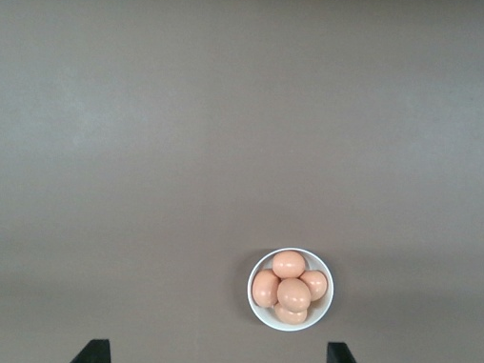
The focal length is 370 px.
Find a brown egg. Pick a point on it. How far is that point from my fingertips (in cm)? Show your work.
Where the fingertips would meet: at (221, 350), depth: about 16.4 cm
Brown egg: at (314, 278), depth: about 51.5 cm
Ahead = object depth - fingertip depth = 51.5 - 16.4 = 35.1 cm
Right of the fingertips: about 10.7 cm
Down from the fingertips: about 2.8 cm
Total distance = sqrt(ahead^2 + right^2 + down^2) = sqrt(35.1^2 + 10.7^2 + 2.8^2) = 36.8 cm
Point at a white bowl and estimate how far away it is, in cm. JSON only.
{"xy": [318, 307], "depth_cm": 52.4}
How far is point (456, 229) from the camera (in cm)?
54.6
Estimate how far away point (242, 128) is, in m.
0.53
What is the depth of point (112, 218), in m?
0.55
